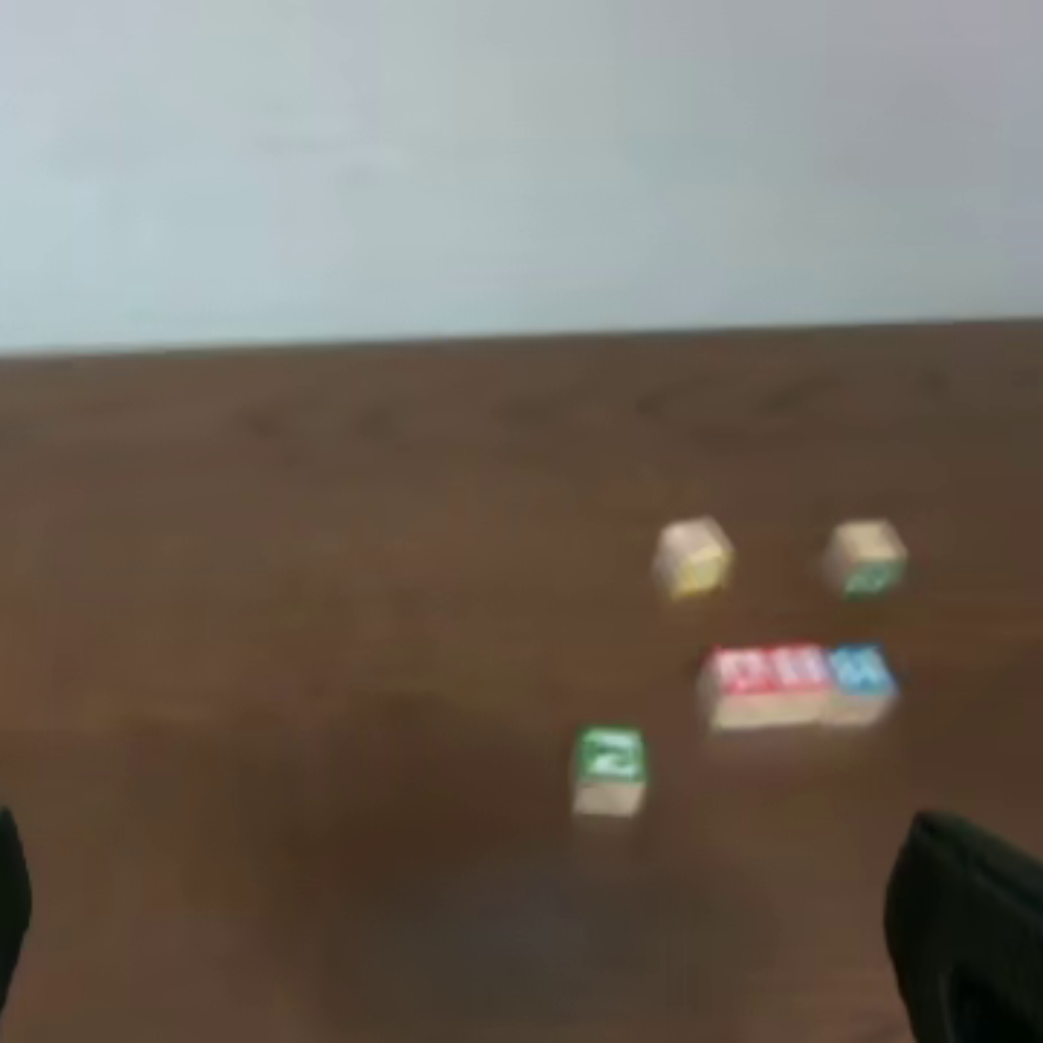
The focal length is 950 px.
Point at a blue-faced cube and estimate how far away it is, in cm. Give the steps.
Position in the image: (864, 693)
Edges: (860, 644), (860, 722)
Size in pixels = 722 − 644 = 78 px
Real size ≈ 4.2 cm
Depth = focal length × real size / size in pixels = 950 × 4.2 / 78 = 51.2 cm
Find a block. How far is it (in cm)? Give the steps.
Position in the image: (612, 754)
Edges: (611, 728), (611, 815)
Size in pixels = 815 − 728 = 87 px
Real size ≈ 4.1 cm
Depth = focal length × real size / size in pixels = 950 × 4.1 / 87 = 44.8 cm
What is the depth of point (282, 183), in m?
0.693
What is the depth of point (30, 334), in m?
0.748
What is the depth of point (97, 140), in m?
0.658
